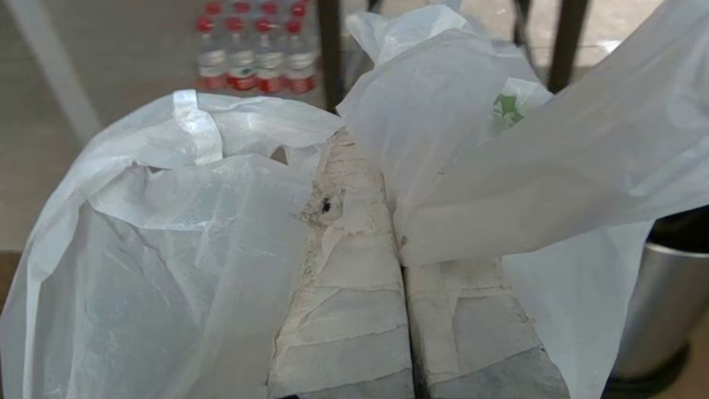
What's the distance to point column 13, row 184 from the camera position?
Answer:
It's roughly 42.3 in from the lens.
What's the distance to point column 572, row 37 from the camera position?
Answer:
It's roughly 33.7 in from the lens.
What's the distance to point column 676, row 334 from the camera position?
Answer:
It's roughly 26.4 in from the lens.
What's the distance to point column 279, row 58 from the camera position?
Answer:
It's roughly 43.0 in from the lens.
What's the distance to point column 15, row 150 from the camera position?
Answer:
It's roughly 45.2 in from the lens.
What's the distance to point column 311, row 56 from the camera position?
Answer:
It's roughly 43.1 in from the lens.
